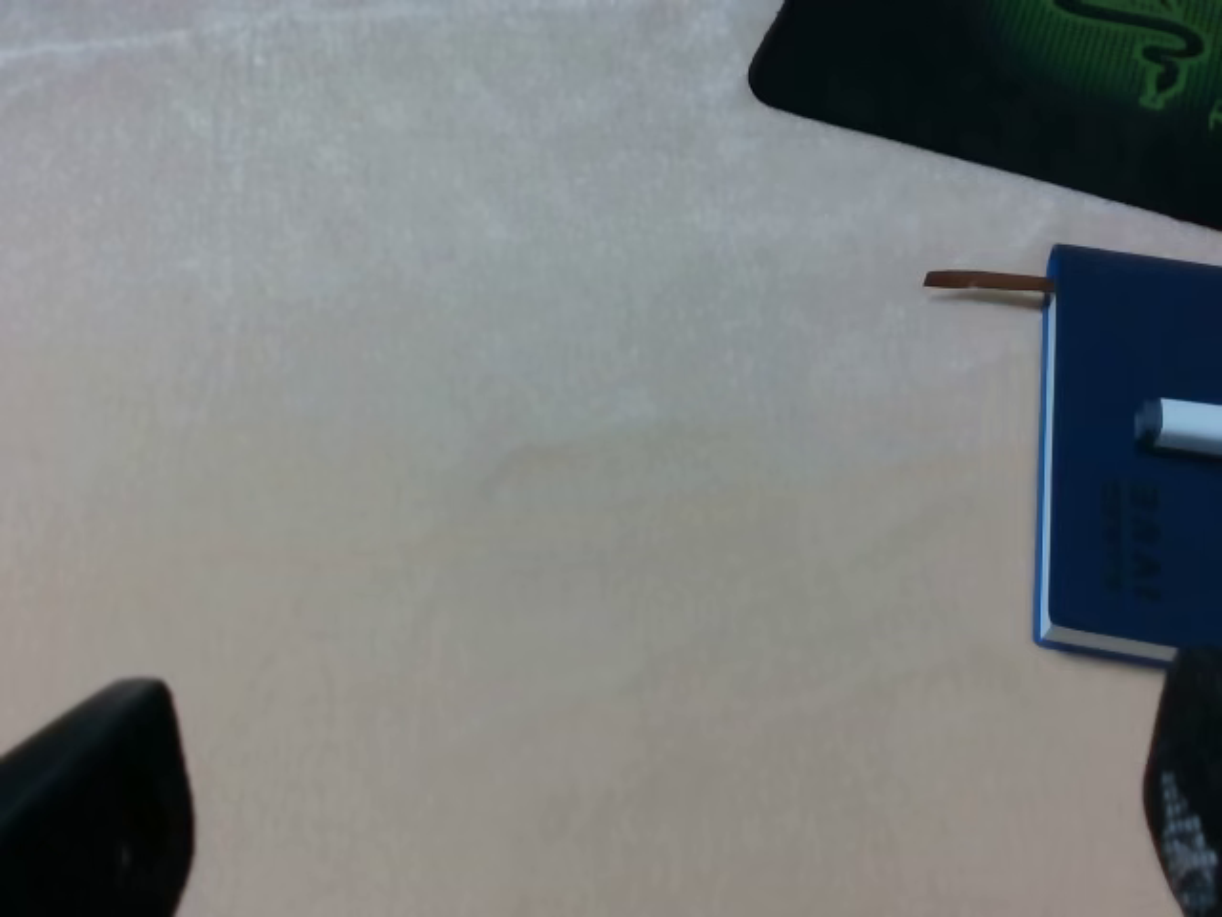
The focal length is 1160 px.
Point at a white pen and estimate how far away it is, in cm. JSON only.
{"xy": [1169, 425], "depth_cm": 36.8}
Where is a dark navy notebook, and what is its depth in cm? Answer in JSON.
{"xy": [1131, 514], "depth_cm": 36.6}
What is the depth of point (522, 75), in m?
0.49
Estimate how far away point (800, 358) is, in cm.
41.5
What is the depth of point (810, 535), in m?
0.38
